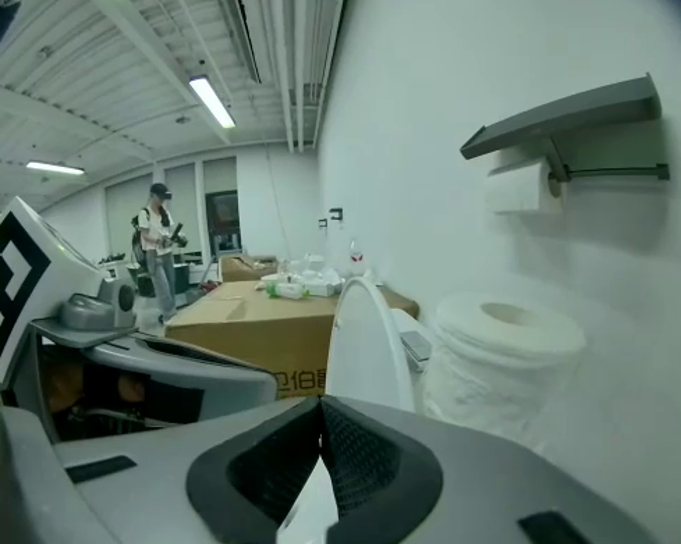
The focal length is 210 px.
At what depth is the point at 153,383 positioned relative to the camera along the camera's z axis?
0.066 m

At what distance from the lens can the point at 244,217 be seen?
3.627 meters

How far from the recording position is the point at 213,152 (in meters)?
3.389

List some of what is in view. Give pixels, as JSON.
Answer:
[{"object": "grey holder", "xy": [567, 124]}, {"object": "person", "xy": [159, 245]}]

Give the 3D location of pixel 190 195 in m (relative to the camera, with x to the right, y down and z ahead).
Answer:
(-2.929, -1.594, 3.494)

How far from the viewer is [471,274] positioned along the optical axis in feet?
1.401

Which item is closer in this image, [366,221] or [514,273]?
[514,273]

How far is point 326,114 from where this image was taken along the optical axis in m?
2.270

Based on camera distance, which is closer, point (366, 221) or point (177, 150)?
point (366, 221)

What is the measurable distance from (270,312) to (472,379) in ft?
2.013

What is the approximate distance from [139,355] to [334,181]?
2202 millimetres

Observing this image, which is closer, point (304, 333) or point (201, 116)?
point (304, 333)

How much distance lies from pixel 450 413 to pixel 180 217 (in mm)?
4851

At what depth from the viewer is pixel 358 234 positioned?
1.336m

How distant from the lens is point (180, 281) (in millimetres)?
3156

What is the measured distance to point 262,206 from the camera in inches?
144.20

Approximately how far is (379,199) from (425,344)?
81.7 cm

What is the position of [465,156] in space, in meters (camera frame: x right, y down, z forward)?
(0.207, -0.193, 0.304)
